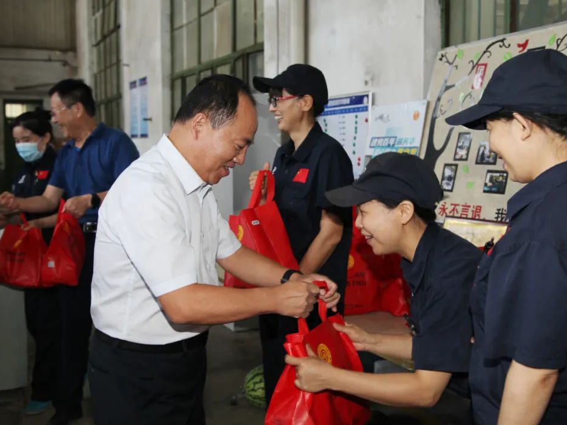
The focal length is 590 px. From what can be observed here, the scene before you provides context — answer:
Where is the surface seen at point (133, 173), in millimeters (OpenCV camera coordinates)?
(-380, -99, 1501)

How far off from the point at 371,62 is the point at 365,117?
1.13ft

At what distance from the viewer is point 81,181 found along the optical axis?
312cm

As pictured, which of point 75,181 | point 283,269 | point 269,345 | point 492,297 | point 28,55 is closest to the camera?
point 492,297

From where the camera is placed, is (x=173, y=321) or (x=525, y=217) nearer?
(x=525, y=217)

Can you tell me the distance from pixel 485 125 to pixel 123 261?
0.93 meters

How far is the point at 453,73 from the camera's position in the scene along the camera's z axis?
304cm

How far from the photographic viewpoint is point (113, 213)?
1.47 m

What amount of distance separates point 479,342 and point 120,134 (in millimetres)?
2397

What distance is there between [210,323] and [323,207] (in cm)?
107

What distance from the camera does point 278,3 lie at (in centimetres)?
476

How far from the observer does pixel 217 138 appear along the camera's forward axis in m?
1.55

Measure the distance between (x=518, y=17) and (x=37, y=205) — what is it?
107 inches

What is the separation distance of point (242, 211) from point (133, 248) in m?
1.07

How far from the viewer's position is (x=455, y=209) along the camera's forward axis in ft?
9.61

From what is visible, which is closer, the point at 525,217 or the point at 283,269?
the point at 525,217

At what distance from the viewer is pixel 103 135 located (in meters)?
3.10

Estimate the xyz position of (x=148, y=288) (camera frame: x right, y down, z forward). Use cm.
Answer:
(-35, 19, 151)

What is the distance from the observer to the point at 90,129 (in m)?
3.15

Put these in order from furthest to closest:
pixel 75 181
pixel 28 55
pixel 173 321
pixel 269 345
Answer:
pixel 28 55 > pixel 75 181 > pixel 269 345 > pixel 173 321

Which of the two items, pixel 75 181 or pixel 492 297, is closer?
pixel 492 297

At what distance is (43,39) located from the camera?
12509 millimetres

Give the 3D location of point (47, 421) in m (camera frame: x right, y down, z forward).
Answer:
(-1.27, 1.12, 3.20)
